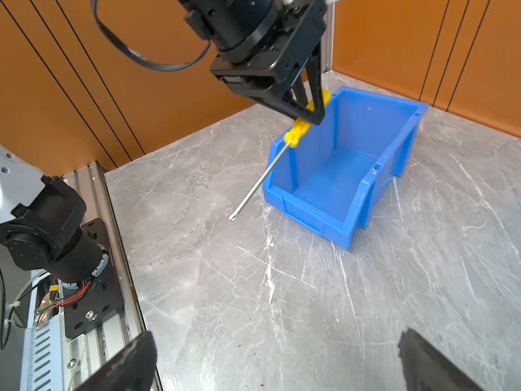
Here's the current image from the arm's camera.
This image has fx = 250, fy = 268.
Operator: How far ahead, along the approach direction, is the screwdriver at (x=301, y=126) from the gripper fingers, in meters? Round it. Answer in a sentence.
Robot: Along the tool axis, the screwdriver at (x=301, y=126) sits beyond the tool tip by 0.21 m.
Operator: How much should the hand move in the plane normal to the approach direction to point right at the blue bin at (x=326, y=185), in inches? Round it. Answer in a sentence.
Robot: The gripper should go 4 in to the right and 4 in down.
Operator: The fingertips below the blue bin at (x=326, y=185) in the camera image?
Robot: Yes.
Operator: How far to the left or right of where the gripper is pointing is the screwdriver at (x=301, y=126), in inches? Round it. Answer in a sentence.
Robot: To be in line with the screwdriver at (x=301, y=126), the fingertips should slide 1 in to the right.
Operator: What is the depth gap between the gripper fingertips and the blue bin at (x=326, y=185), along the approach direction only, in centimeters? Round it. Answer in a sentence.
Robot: The forward distance from the fingertips along the approach axis to the blue bin at (x=326, y=185) is 36 cm.
